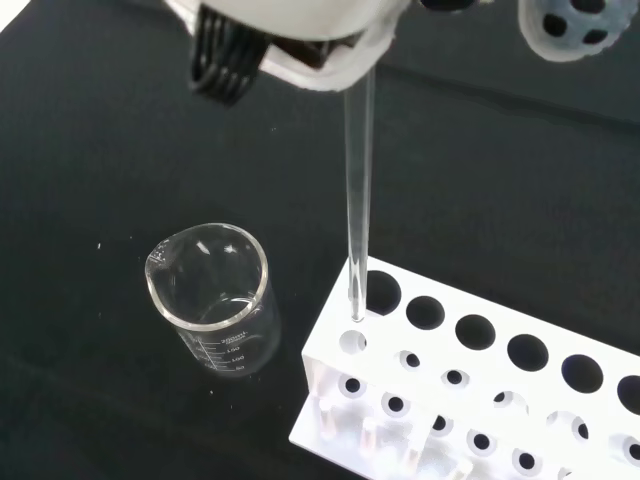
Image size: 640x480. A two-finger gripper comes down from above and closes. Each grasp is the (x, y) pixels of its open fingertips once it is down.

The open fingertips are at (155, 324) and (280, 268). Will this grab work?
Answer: Yes

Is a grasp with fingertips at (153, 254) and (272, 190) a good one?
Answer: No

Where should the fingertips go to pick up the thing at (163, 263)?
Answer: [[147, 307], [283, 284]]

